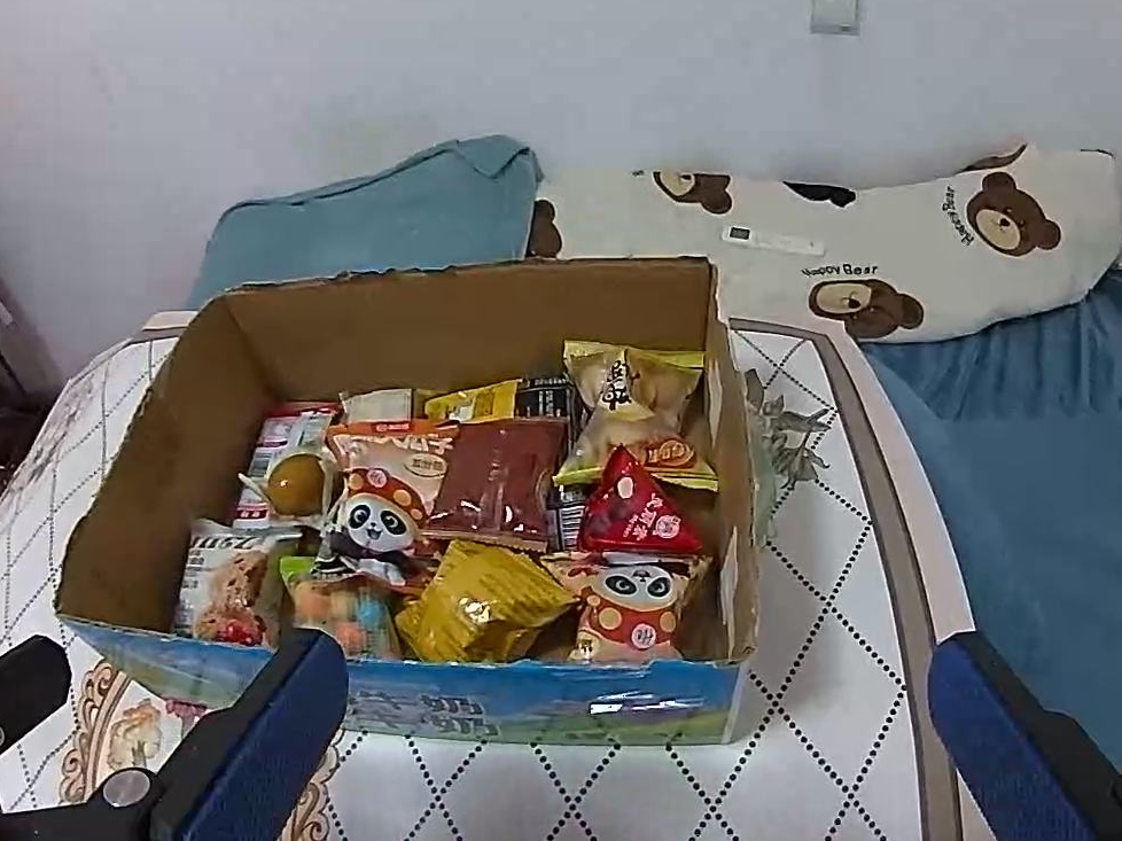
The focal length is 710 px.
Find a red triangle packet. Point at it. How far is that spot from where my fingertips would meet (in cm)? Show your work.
Where the fingertips would meet: pixel (642, 629), depth ≈ 12.9 cm
Red triangle packet: pixel (636, 514), depth ≈ 32.5 cm
Forward = object depth - fingertip depth = 32.5 - 12.9 = 19.6 cm
Right of the fingertips ≈ -0.1 cm
Down from the fingertips ≈ 0.0 cm
Total distance = √(forward² + right² + down²) = √(19.6² + (-0.1)² + 0.0²) = 19.6 cm
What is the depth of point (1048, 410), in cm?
82.1
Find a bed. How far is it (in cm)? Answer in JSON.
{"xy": [1100, 480], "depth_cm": 72.6}
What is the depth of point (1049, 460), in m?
0.763
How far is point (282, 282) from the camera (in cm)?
38.2
